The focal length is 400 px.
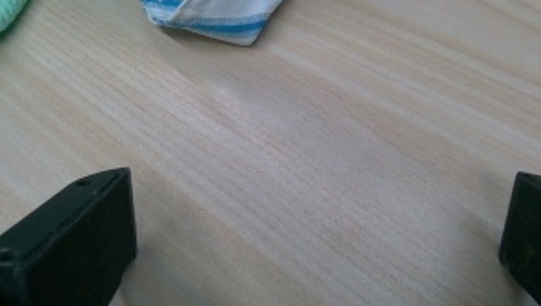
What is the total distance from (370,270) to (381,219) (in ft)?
0.045

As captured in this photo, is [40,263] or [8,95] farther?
[8,95]

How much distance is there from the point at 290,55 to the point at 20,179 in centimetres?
8.7

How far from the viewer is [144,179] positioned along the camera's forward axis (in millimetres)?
109

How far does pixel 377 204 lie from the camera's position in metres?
0.104

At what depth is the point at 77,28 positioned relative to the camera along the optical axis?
0.442ft

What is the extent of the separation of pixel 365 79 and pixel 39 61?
0.105m

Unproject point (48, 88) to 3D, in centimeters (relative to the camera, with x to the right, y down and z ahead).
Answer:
(-6.9, -2.0, 12.4)

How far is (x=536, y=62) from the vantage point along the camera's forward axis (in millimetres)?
125

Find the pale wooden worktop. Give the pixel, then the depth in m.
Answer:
(348, 135), 0.114 m

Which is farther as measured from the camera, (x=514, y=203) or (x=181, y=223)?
(x=181, y=223)

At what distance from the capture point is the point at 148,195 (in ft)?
0.351

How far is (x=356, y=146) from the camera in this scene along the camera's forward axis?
0.112 meters

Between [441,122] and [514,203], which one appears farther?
[441,122]

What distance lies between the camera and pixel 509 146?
0.365ft

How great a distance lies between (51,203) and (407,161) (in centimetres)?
8.7

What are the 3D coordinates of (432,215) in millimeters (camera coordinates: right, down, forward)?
(42, 16, 103)

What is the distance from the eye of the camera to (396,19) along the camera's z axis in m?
0.134
